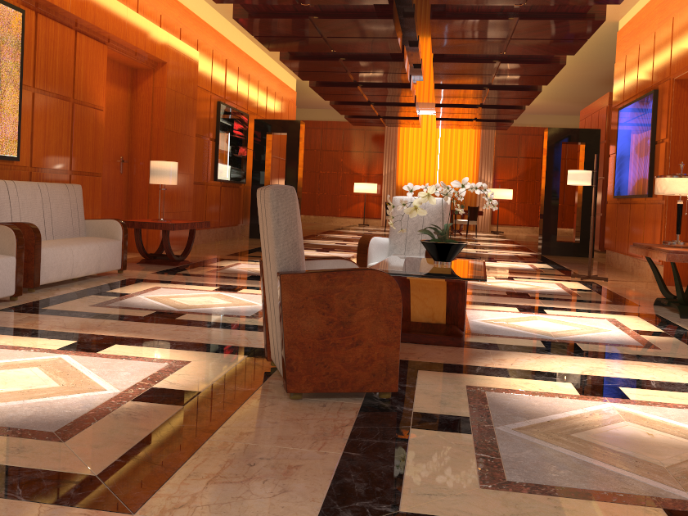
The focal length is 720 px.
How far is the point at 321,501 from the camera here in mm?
2228

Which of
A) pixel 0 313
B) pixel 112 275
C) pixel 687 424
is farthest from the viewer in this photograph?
pixel 112 275

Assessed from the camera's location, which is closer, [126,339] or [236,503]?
[236,503]

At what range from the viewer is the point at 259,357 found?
411cm

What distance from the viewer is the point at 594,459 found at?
2.75 metres

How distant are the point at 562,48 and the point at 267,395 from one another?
895cm

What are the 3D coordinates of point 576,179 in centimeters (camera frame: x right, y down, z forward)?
(303, -102, 954)

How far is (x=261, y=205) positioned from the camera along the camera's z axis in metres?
3.57

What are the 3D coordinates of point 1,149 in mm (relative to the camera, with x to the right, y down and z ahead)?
(-3176, -1002, 6567)

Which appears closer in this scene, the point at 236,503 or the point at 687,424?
the point at 236,503

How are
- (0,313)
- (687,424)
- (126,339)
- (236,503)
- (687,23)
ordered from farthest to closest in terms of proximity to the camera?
(687,23), (0,313), (126,339), (687,424), (236,503)

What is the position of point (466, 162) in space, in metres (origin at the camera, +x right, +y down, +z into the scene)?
(4.34, -3.38, 25.68)

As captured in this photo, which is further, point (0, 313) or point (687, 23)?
point (687, 23)

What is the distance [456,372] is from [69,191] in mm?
4972

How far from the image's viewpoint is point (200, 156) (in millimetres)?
12269

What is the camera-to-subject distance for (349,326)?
10.7 ft

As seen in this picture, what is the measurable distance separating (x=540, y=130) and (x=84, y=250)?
69.6 ft

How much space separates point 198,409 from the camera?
3079mm

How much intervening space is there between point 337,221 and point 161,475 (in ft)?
79.8

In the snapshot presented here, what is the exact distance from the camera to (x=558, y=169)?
46.6 ft

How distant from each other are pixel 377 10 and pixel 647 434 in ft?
24.4

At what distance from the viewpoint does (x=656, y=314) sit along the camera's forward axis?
22.0ft

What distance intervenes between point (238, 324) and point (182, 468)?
269 cm
